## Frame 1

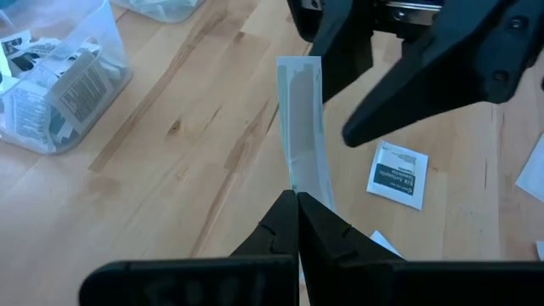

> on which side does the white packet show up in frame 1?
Right
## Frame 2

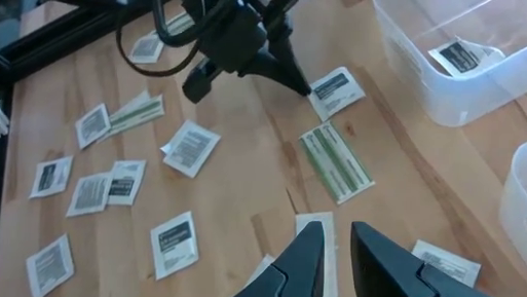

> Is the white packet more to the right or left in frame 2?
Left
